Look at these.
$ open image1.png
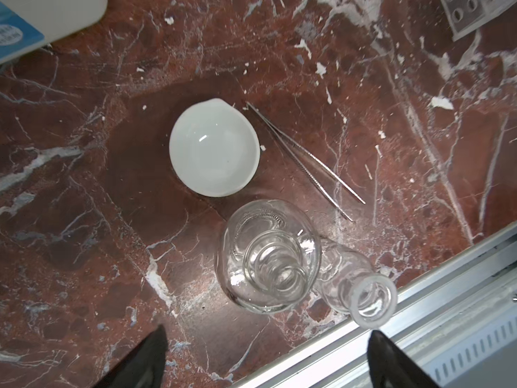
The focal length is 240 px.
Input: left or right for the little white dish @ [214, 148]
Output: Left.
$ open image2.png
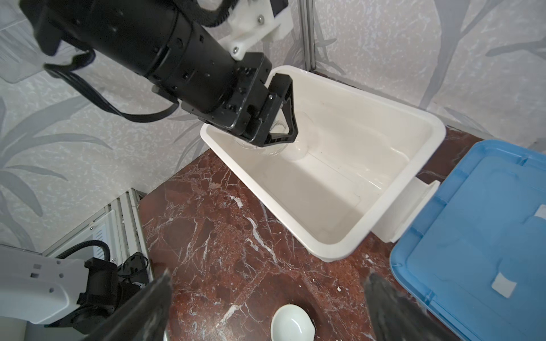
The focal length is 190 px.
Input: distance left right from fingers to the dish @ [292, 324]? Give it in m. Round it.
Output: 0.04 m right.
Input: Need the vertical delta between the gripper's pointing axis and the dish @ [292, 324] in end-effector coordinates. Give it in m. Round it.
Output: 0.25 m down.
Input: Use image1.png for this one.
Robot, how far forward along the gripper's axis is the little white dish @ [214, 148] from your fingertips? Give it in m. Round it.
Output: 0.12 m.
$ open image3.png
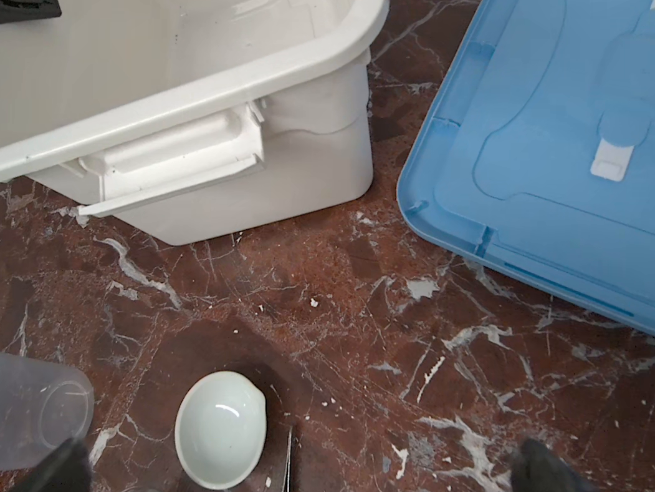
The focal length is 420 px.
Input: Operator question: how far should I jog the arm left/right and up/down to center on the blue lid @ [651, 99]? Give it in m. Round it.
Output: 0.25 m right and 0.02 m up.
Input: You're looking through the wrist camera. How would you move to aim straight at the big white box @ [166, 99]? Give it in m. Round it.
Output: 0.06 m left and 0.04 m up.
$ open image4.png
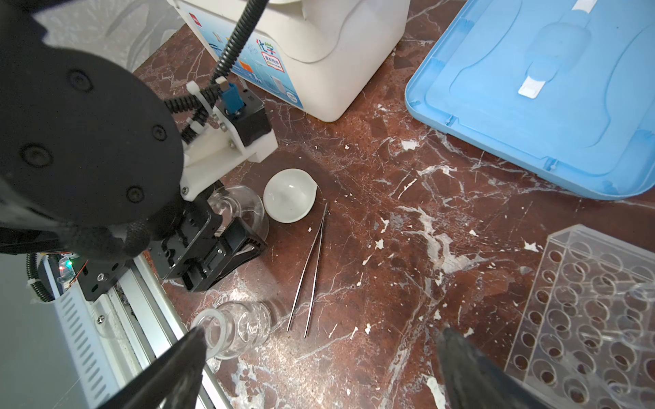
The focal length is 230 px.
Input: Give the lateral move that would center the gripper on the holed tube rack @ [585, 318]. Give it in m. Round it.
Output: 0.22 m right.
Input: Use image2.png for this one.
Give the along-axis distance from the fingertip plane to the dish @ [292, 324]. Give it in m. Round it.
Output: 0.11 m.
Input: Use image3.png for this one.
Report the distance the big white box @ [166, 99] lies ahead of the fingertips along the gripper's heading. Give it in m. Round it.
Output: 0.14 m.
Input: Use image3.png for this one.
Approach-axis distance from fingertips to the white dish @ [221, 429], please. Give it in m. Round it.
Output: 0.13 m.
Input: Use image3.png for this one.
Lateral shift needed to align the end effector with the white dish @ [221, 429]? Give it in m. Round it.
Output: 0.05 m left.
